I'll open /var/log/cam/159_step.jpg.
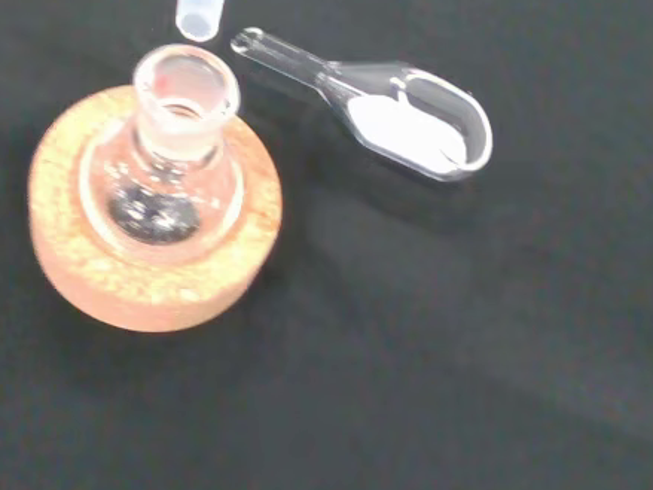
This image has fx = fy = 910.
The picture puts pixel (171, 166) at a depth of 0.257 meters.
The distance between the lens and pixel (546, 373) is 0.341 meters.
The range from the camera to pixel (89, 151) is 0.286 meters.
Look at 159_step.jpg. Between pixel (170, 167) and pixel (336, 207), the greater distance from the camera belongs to pixel (336, 207).
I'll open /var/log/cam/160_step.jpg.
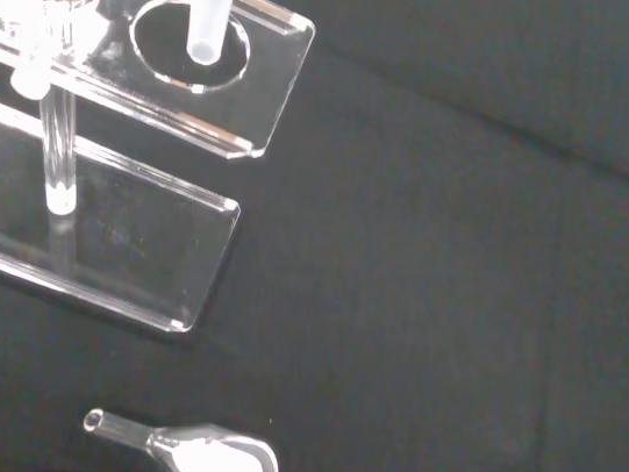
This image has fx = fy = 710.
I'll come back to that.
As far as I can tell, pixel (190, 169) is 0.473 meters from the camera.
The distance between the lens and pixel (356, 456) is 0.422 meters.
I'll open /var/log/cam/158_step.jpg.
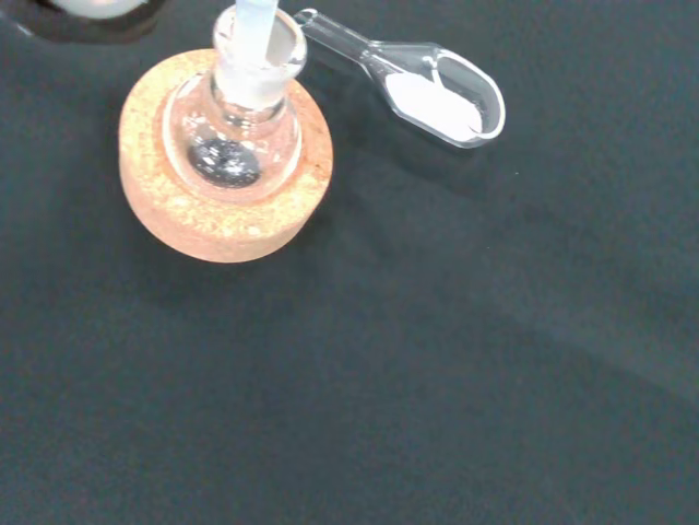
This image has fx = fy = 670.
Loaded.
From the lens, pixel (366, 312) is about 0.278 meters away.
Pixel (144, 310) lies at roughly 0.249 meters from the camera.
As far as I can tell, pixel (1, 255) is 0.238 meters from the camera.
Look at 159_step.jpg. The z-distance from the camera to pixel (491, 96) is 0.385 meters.
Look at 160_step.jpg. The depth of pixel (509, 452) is 0.453 meters.
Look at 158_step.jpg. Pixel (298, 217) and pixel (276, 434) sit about 0.082 meters from each other.
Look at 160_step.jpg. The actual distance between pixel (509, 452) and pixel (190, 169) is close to 0.277 meters.
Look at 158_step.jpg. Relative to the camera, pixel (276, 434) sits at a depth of 0.251 meters.
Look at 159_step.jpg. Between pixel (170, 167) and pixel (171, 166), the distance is 0.001 meters.
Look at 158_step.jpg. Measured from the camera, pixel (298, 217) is 0.251 meters away.
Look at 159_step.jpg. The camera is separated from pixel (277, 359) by 0.312 meters.
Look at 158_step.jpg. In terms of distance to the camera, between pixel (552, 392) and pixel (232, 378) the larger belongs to pixel (552, 392).
